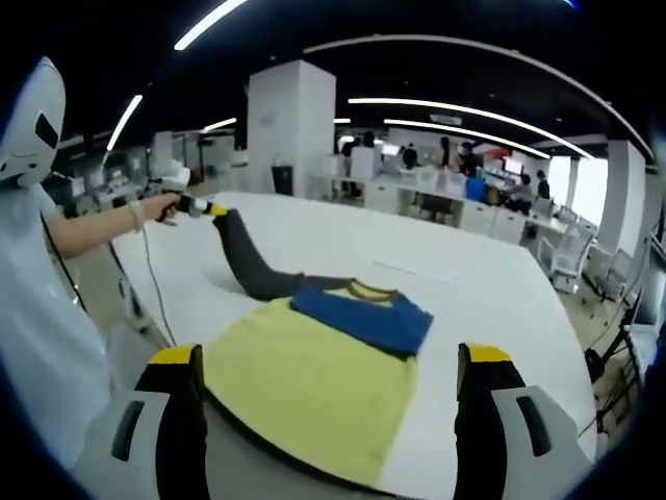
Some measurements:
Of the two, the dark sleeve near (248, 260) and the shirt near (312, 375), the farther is the dark sleeve.
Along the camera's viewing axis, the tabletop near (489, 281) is 582 mm out.
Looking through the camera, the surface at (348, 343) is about 393 mm away.
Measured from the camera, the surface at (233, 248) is 500 mm away.
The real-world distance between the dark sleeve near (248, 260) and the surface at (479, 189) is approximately 2483 mm.
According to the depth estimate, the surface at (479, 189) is 1982 mm from the camera.
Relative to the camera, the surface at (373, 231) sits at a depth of 957 mm.
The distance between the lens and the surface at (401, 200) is 2627 mm.
